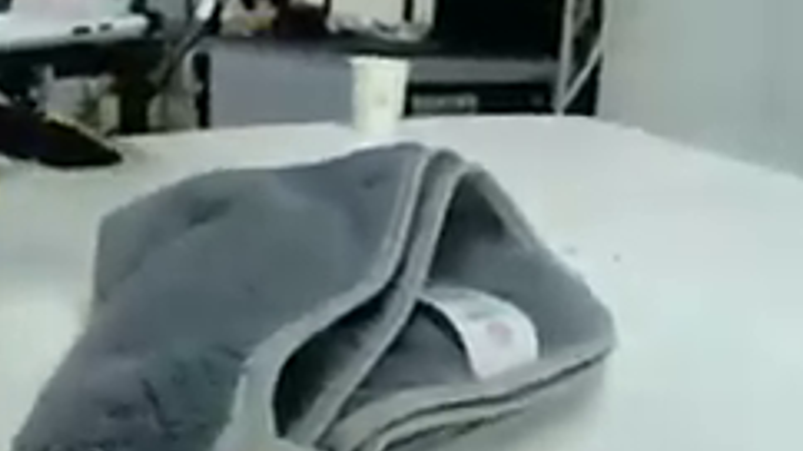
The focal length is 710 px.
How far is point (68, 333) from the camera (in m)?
0.312
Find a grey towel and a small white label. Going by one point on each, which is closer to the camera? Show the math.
Grey towel: at (296, 323), depth ≈ 18.3 cm
Small white label: at (496, 336), depth ≈ 23.0 cm
Compare the depths: 18.3 < 23.0
Closer to the camera: grey towel
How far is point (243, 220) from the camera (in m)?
0.244
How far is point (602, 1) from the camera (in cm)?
245.2
